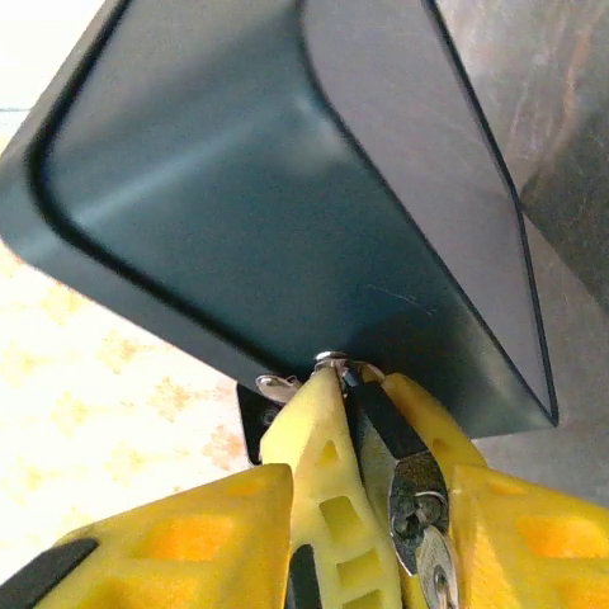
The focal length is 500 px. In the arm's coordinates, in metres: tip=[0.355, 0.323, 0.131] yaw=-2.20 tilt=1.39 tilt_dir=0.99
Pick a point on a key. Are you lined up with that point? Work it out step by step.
Key: pixel (397, 438)
Going straight down, the gripper lands at: (393, 483)
Error right in the image ≈ -0.006 m
Error up in the image ≈ 0.005 m
Image right, in the arm's axes = (cos(yaw), sin(yaw)) = (cos(-2.20), sin(-2.20)) = (-0.589, -0.808)
Image up, in the arm's axes = (-sin(yaw), cos(yaw)) = (0.808, -0.589)
Move = error right · image right + error up · image up = -0.006 · (-0.589, -0.808) + 0.005 · (0.808, -0.589) = (0.008, 0.002) m
Target = tip + move = (0.355, 0.323) + (0.008, 0.002) = (0.363, 0.325) m
Length of the move = √(0.008² + 0.002²) = 0.008 m
Lined up (within 0.02 m)? 0.008 < 0.02, so yes
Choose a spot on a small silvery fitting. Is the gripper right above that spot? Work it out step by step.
Small silvery fitting: pixel (329, 363)
Going straight down, the gripper lands at: (393, 483)
Error right in the image ≈ -0.038 m
Error up in the image ≈ 0.002 m
Image right, in the arm's axes = (cos(yaw), sin(yaw)) = (cos(-2.20), sin(-2.20)) = (-0.589, -0.808)
Image up, in the arm's axes = (-sin(yaw), cos(yaw)) = (0.808, -0.589)
Move = error right · image right + error up · image up = -0.038 · (-0.589, -0.808) + 0.002 · (0.808, -0.589) = (0.024, 0.030) m
Target = tip + move = (0.355, 0.323) + (0.024, 0.030) = (0.379, 0.353) m
Length of the move = √(0.024² + 0.030²) = 0.038 m
Lined up (within 0.02 m)? 0.038 ≥ 0.02, so no
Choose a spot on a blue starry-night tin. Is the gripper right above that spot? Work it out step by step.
Blue starry-night tin: pixel (277, 203)
Going straight down, the gripper lands at: (393, 483)
Error right in the image ≈ -0.021 m
Error up in the image ≈ 0.049 m
Image right, in the arm's axes = (cos(yaw), sin(yaw)) = (cos(-2.20), sin(-2.20)) = (-0.589, -0.808)
Image up, in the arm's axes = (-sin(yaw), cos(yaw)) = (0.808, -0.589)
Move = error right · image right + error up · image up = -0.021 · (-0.589, -0.808) + 0.049 · (0.808, -0.589) = (0.052, -0.012) m
Target = tip + move = (0.355, 0.323) + (0.052, -0.012) = (0.407, 0.311) m
Length of the move = √(0.052² + (-0.012)²) = 0.053 m
Lined up (within 0.02 m)? 0.053 ≥ 0.02, so no
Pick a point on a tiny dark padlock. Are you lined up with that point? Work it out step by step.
Tiny dark padlock: pixel (254, 412)
Going straight down, the gripper lands at: (393, 483)
Error right in the image ≈ -0.093 m
Error up in the image ≈ -0.058 m (measured in the arm's xy plane; from this camera angle, the point appears above the landing spot)
Image right, in the arm's axes = (cos(yaw), sin(yaw)) = (cos(-2.20), sin(-2.20)) = (-0.589, -0.808)
Image up, in the arm's axes = (-sin(yaw), cos(yaw)) = (0.808, -0.589)
Move = error right · image right + error up · image up = -0.093 · (-0.589, -0.808) + (-0.058) · (0.808, -0.589) = (0.008, 0.109) m
Target = tip + move = (0.355, 0.323) + (0.008, 0.109) = (0.363, 0.432) m
Length of the move = √(0.008² + 0.109²) = 0.109 m
Lined up (within 0.02 m)? 0.109 ≥ 0.02, so no
